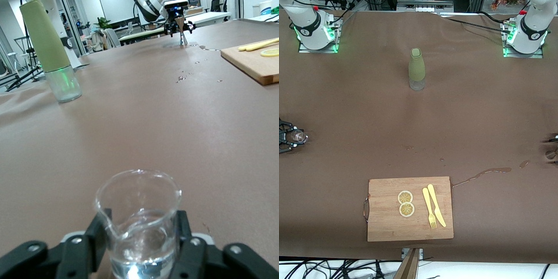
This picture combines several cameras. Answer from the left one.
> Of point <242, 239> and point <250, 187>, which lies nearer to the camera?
point <242, 239>
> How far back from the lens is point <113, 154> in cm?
30.2 centimetres
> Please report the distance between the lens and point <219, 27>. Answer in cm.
132.8 centimetres
